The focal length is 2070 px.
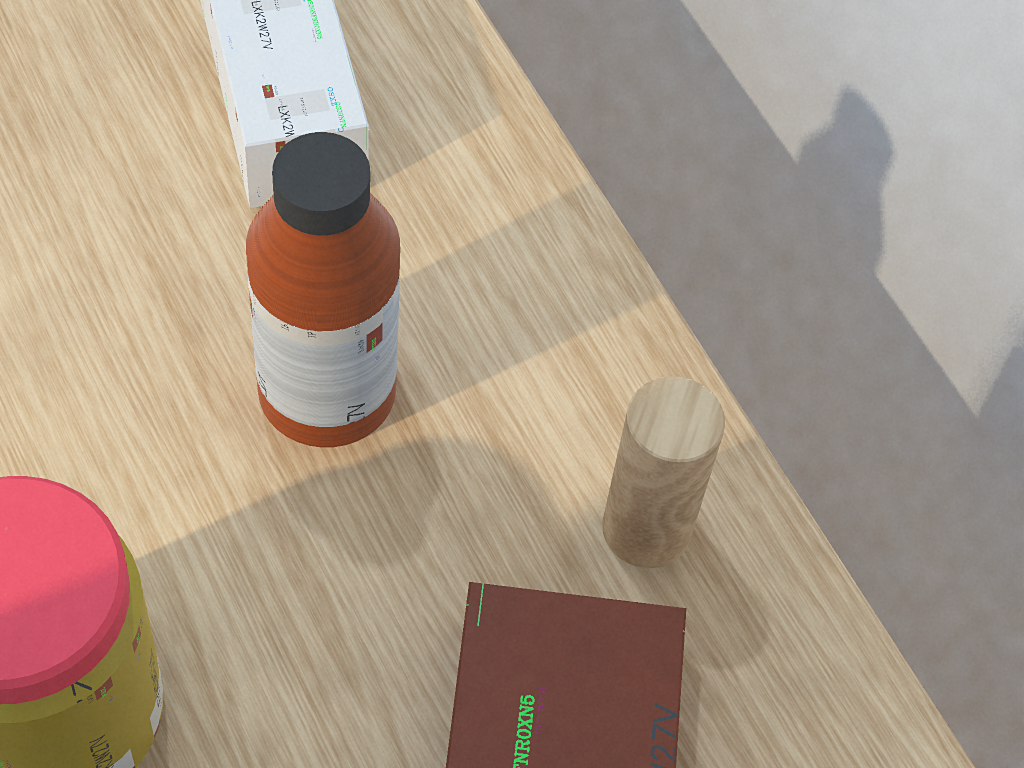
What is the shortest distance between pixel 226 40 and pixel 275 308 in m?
0.15

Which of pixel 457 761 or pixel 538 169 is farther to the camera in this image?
pixel 538 169

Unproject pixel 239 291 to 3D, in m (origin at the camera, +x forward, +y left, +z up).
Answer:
(0.764, 0.101, 0.034)

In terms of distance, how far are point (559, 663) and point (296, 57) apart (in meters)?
0.26

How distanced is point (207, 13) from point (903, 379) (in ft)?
1.08

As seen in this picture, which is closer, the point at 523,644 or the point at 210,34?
the point at 523,644

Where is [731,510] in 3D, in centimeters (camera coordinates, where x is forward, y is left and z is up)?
(73.1, -7.8, -4.5)

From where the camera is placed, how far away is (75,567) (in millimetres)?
592

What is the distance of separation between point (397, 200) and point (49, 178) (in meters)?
0.13

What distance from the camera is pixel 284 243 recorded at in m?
0.65

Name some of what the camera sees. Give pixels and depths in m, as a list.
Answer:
- bottle (324, 295): 0.652 m

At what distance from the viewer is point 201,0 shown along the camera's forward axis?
2.709 ft

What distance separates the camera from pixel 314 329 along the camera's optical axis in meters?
0.67

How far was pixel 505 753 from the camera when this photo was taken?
65.0cm

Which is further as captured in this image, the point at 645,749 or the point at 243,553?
the point at 243,553

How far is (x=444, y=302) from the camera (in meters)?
0.77

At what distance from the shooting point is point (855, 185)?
860mm

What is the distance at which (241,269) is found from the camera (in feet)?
2.52
